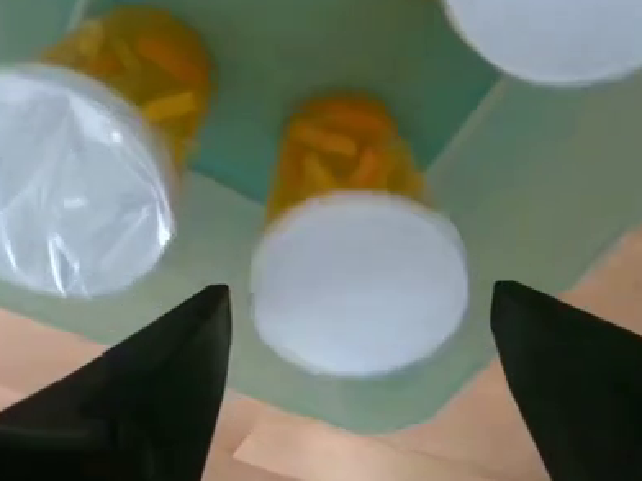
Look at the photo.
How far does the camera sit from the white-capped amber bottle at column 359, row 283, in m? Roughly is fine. 0.11 m or so.
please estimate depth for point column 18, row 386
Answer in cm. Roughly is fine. 23 cm, roughly.
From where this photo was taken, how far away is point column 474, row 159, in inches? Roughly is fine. Close to 7 in.
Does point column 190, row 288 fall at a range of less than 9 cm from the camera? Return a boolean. false
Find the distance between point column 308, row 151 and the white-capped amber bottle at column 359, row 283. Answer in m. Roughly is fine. About 0.04 m.
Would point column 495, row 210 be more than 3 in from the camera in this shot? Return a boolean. true
